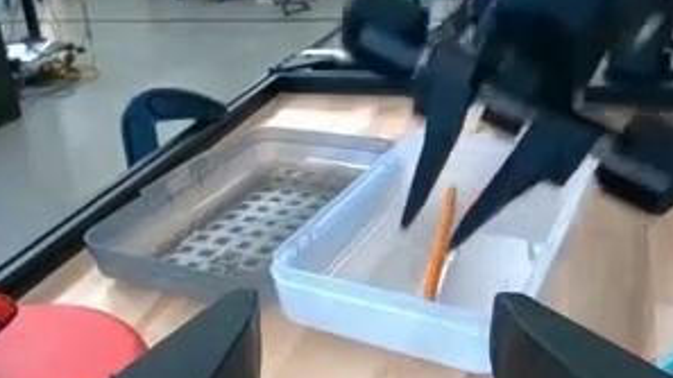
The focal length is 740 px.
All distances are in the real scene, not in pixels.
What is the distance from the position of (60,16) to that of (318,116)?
15.233 ft

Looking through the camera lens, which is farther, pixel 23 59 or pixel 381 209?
pixel 23 59

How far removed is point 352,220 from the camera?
1.558ft

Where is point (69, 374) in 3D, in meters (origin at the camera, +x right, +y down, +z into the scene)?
(-0.123, 0.085, 0.331)

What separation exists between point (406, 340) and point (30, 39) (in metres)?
4.448

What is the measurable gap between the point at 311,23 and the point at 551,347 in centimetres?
458.8

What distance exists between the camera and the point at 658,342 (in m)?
0.370

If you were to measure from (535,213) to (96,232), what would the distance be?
29.3cm

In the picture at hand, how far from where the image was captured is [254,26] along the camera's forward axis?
4.628 metres

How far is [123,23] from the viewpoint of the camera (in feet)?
15.986

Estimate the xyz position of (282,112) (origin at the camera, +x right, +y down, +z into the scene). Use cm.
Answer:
(-5.8, -8.0, 77.1)

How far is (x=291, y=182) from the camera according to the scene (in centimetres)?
58.0

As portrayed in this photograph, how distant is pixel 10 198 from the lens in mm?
2825

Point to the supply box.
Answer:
[433,261]

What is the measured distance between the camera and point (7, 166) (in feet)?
10.303

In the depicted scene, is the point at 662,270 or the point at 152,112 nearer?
the point at 662,270

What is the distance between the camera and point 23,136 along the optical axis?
3.448 metres

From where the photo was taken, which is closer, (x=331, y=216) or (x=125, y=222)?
(x=331, y=216)
